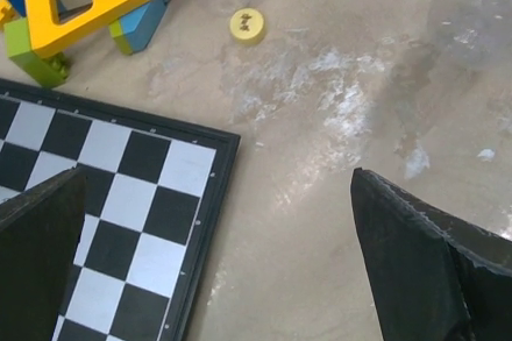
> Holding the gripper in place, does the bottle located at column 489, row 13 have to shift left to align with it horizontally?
Yes.
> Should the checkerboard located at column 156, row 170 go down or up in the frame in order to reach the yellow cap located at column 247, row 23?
up
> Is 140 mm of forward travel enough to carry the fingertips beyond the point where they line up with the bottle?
No.
